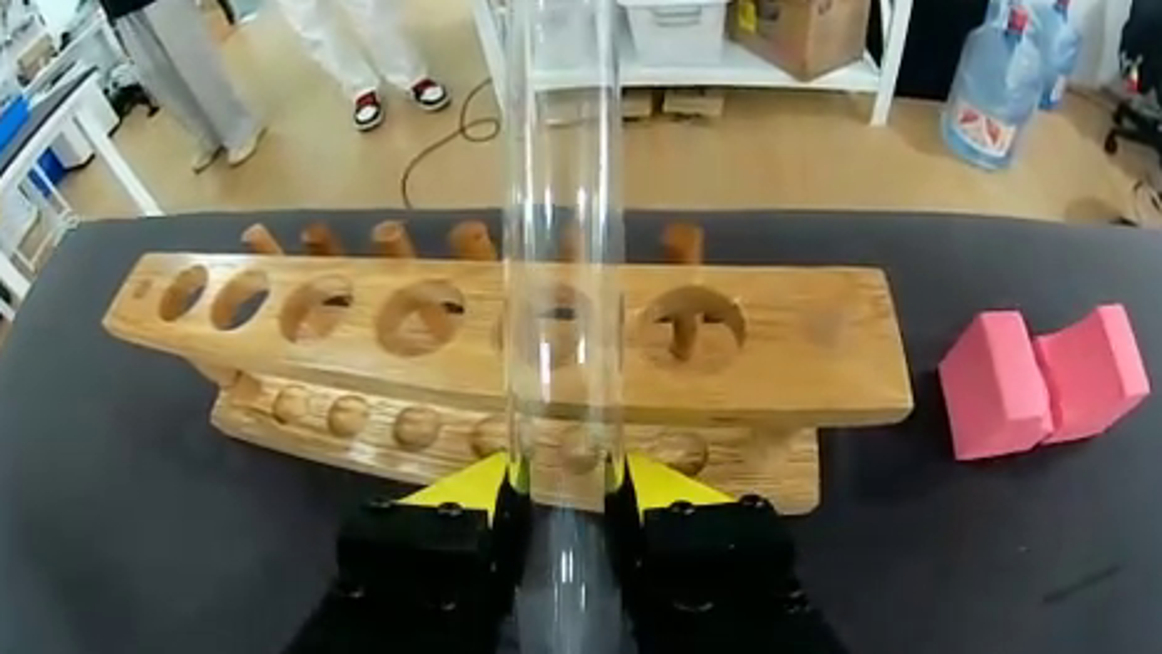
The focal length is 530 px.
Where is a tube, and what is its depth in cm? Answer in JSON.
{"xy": [561, 220], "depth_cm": 10.6}
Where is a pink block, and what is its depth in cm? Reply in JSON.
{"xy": [999, 409], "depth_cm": 12.7}
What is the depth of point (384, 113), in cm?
177.7
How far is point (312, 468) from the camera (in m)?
0.179
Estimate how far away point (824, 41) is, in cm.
120.4
